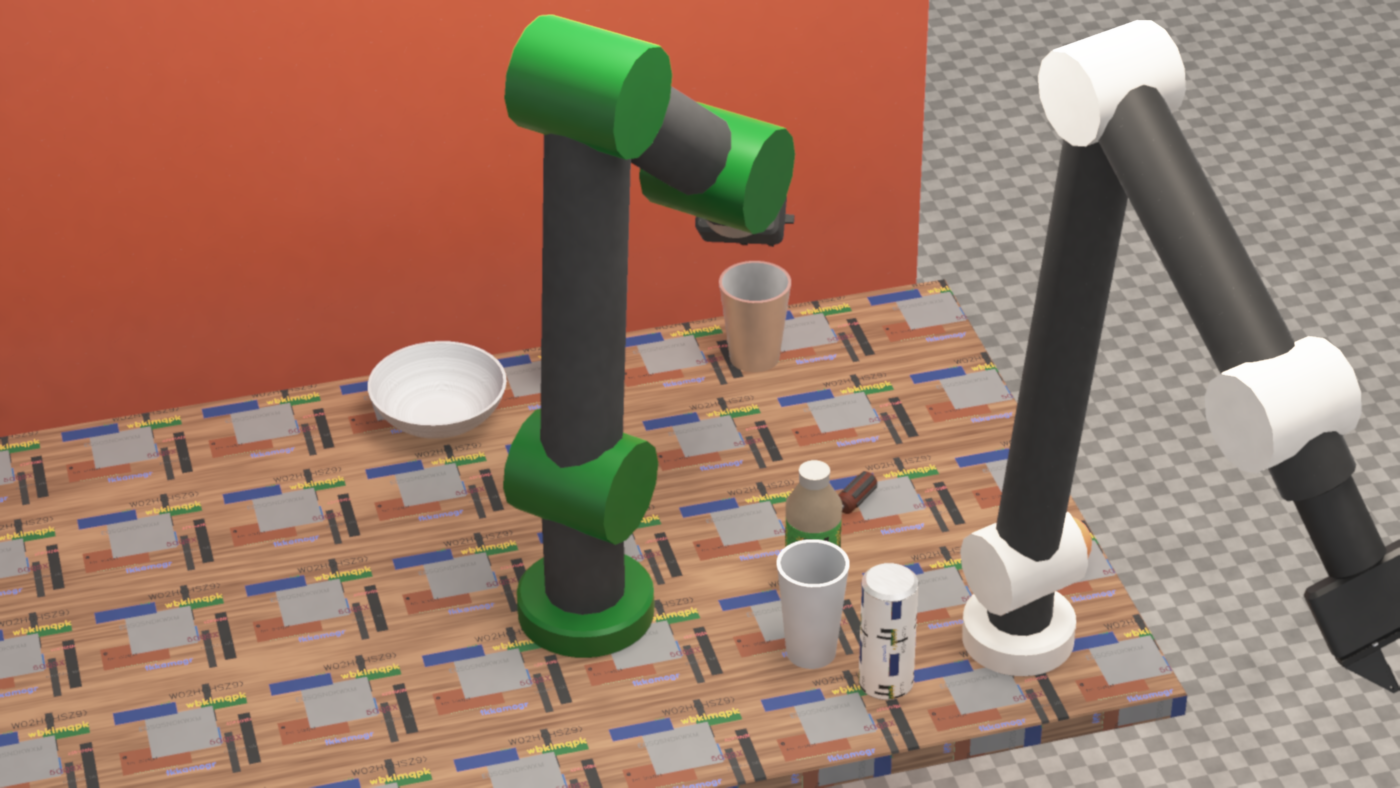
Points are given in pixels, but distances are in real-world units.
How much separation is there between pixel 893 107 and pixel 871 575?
0.78 m

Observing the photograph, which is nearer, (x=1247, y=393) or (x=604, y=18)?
(x=1247, y=393)

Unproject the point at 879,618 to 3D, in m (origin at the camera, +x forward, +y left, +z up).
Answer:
(2.939, -0.168, -0.211)

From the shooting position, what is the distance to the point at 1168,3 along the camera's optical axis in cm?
559.0

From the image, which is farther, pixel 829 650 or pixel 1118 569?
pixel 1118 569

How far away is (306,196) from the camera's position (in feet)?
11.18

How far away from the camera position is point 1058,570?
2.98 m

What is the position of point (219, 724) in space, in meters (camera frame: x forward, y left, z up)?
(2.984, 0.457, -0.315)

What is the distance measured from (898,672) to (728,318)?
0.56m

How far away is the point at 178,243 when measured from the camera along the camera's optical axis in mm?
3398

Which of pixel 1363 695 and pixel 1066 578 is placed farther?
pixel 1363 695

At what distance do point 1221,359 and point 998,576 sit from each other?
21.16 inches

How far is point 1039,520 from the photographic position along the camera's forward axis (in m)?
2.92

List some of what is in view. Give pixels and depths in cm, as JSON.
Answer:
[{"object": "cup", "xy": [754, 313], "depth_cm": 335.8}]

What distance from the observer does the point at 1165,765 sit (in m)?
4.06

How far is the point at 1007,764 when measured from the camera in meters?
4.06

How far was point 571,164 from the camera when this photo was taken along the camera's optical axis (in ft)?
9.09

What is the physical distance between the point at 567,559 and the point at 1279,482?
79.8 cm
